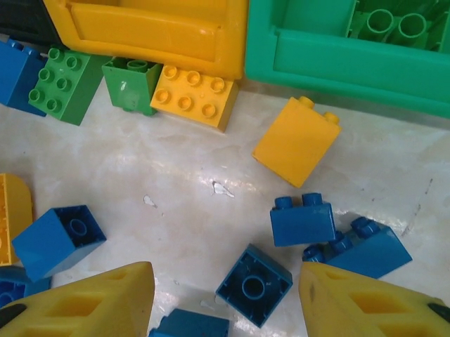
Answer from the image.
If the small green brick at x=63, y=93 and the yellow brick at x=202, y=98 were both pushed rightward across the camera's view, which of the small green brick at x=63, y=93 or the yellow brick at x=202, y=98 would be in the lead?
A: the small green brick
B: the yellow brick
B

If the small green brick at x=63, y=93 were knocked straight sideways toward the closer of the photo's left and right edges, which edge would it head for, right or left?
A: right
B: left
B

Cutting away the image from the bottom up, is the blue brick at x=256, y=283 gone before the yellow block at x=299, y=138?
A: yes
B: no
A

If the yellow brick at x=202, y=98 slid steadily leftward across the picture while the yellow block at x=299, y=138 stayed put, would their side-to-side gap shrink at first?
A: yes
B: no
B

